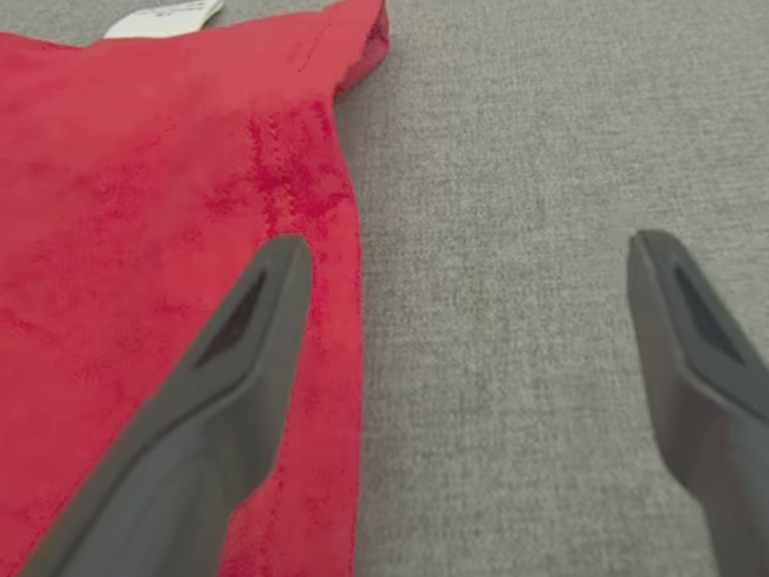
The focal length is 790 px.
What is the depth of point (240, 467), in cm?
8.2
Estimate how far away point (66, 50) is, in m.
0.217
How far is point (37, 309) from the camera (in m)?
0.150
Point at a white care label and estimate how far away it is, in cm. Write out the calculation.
Position in the image: (178, 18)
Edges: (105, 31), (214, 13)
Size in the image = √((214 - 105)² + (31 - 13)²) = 110 px
Actual size ≈ 3.3 cm
Distance = focal length · actual size / size in the image = 790 · 3.3 / 110 = 23.7 cm
